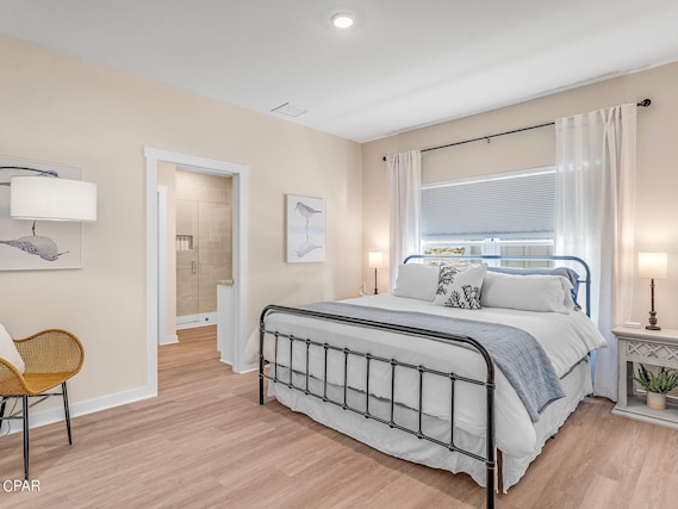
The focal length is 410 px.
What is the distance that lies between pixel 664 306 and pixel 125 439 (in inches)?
165

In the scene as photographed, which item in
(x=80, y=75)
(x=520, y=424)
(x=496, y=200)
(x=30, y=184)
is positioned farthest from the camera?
(x=496, y=200)

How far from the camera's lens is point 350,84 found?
12.1ft

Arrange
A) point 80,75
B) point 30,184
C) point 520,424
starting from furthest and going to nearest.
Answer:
1. point 80,75
2. point 30,184
3. point 520,424

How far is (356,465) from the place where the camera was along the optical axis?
2.41 meters

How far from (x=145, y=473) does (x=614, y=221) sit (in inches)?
154

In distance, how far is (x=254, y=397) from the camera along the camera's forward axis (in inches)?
139

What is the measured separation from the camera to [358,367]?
265 cm

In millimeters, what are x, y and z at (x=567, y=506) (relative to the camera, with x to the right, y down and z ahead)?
(1122, 1233, 2024)

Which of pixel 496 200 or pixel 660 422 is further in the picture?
pixel 496 200

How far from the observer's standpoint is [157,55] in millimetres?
3144

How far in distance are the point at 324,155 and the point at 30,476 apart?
4.10 metres

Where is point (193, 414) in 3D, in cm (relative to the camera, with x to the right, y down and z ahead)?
(-112, 123, 317)

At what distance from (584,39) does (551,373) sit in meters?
2.34

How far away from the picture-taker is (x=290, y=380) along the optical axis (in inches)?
125

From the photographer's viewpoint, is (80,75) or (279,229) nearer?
(80,75)

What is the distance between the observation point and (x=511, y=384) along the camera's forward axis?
2022 mm

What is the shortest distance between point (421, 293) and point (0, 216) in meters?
3.41

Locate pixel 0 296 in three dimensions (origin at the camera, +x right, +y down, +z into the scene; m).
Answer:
(-2.33, 0.29, 2.81)

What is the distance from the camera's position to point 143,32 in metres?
2.83

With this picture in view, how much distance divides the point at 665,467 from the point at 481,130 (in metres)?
3.31

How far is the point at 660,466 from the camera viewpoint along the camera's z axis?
7.88 feet

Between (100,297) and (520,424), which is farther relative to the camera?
(100,297)
